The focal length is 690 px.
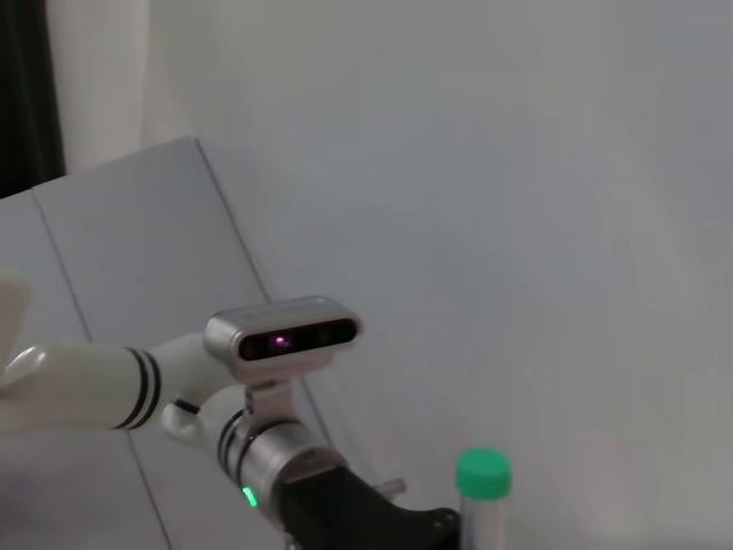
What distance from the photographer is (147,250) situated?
2.201 metres

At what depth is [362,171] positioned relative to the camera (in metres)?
1.231

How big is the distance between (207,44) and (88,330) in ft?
2.965

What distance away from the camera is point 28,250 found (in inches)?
82.94

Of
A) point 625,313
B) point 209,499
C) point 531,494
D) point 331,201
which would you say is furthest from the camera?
point 209,499

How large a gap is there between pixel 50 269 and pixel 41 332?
195mm

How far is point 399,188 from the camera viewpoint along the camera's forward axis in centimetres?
112.6

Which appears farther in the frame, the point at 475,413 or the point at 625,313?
the point at 475,413

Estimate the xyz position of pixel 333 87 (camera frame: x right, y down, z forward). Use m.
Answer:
(-0.072, -0.335, 1.233)

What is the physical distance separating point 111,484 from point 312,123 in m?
1.142

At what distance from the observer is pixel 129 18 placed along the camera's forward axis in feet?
8.477

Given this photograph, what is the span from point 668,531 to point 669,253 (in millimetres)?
337

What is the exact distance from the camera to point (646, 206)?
0.660m

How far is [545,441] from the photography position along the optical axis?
37.69 inches

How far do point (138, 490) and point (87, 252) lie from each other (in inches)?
29.38

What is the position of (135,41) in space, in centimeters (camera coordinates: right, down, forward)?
(-88.3, -86.9, 259.0)

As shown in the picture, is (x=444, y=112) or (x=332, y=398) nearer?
(x=444, y=112)

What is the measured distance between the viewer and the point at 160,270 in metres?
2.194

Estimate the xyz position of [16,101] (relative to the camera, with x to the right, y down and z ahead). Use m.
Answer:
(-3.261, -1.599, 6.386)

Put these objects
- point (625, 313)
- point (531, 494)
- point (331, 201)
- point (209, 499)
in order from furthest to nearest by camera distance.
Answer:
point (209, 499)
point (331, 201)
point (531, 494)
point (625, 313)

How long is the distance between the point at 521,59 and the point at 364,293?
727 mm

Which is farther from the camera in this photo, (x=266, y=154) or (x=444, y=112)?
(x=266, y=154)

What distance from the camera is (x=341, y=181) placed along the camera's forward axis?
1.330 m
